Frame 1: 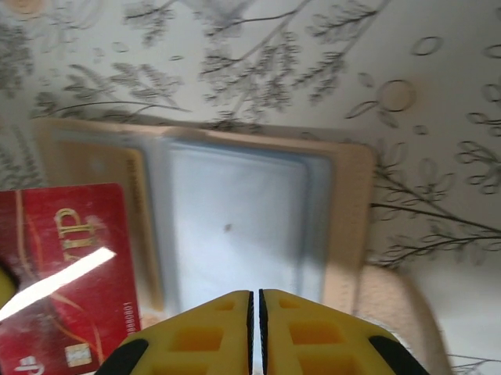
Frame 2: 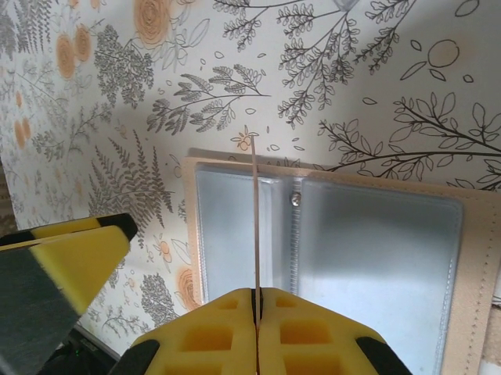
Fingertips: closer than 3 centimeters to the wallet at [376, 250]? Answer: No
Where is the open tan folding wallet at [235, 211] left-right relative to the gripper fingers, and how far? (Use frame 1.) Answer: 0.7 centimeters left
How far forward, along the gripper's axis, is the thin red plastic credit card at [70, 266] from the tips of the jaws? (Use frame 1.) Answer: 2.5 centimeters
